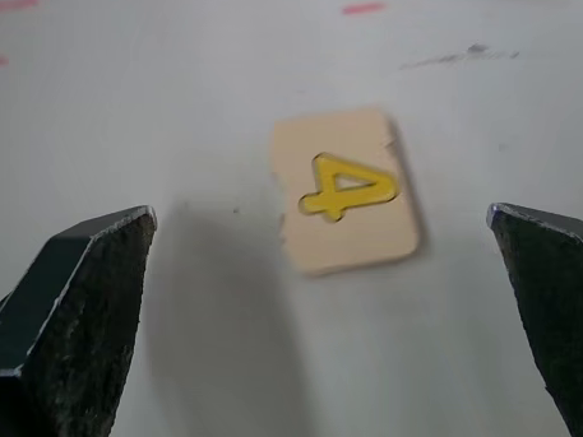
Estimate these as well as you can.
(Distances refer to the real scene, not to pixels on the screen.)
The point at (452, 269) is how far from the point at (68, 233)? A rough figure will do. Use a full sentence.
The point at (68, 233) and the point at (452, 269) are 3 inches apart.

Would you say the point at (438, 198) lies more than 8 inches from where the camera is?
no

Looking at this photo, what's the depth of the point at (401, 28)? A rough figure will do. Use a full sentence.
Relative to the camera, the point at (401, 28) sits at a depth of 5 inches.

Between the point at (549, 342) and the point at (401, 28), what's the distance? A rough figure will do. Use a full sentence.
The direct distance between the point at (549, 342) and the point at (401, 28) works out to 3 inches.

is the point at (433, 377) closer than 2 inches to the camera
no

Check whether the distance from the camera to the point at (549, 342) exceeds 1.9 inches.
yes

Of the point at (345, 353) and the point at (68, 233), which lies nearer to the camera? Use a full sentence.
Of the two, the point at (345, 353) and the point at (68, 233), the one nearest the camera is the point at (68, 233).

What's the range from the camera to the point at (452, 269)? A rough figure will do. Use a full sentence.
From where the picture was taken, the point at (452, 269) is about 4 inches away.

